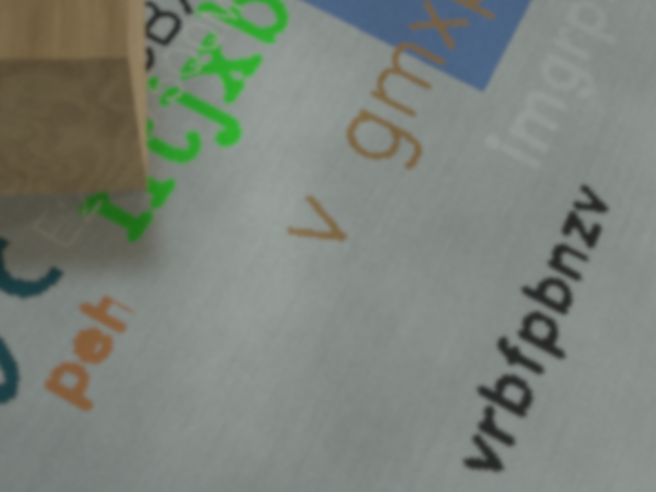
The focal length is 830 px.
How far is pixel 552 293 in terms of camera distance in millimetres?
156

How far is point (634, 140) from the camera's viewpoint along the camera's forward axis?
0.565ft

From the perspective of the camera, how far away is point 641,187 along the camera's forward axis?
0.168 m

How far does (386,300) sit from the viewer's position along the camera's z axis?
0.497ft

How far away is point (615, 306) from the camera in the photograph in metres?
0.157

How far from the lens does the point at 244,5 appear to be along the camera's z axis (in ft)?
0.563

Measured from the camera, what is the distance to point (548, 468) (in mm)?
144

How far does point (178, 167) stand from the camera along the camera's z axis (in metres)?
0.156
